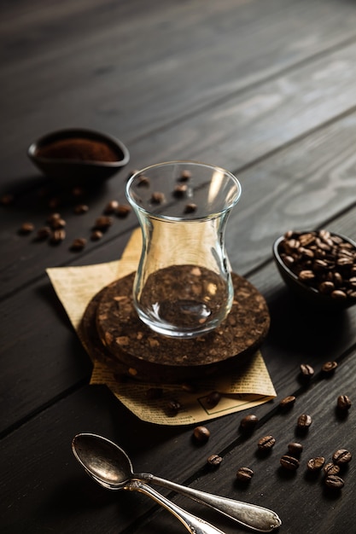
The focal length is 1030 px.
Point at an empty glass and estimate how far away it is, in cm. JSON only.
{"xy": [183, 246], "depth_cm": 54.3}
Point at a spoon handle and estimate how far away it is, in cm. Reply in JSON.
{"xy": [222, 505], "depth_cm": 47.8}
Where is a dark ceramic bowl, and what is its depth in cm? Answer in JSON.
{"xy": [78, 156], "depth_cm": 70.5}
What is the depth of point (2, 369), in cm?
55.5
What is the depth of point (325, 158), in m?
0.743
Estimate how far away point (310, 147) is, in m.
0.757
